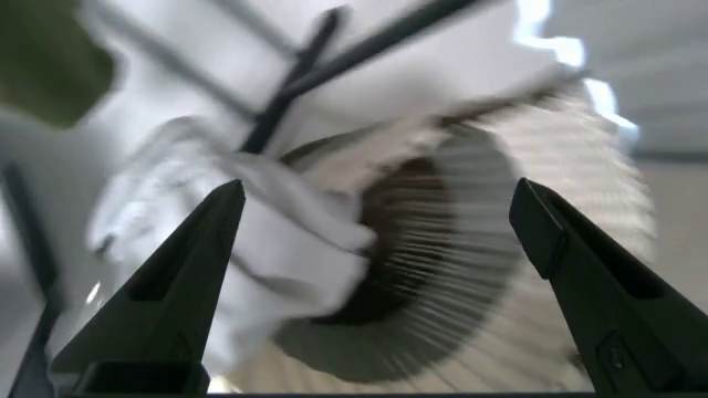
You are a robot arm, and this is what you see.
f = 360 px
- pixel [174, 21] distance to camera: 0.558 meters
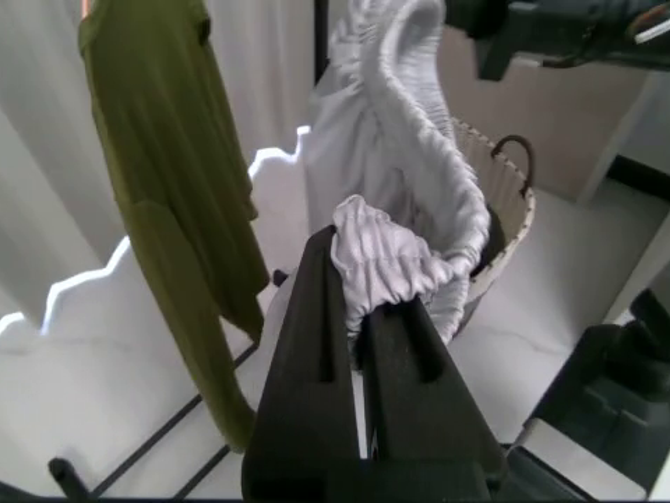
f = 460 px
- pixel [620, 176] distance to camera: 1.588 meters
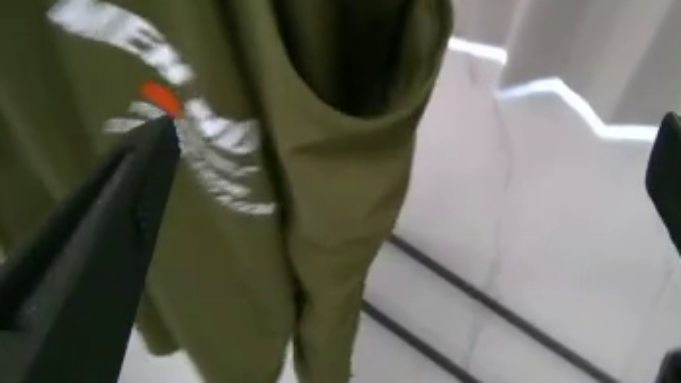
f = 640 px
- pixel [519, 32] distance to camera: 1.349 meters
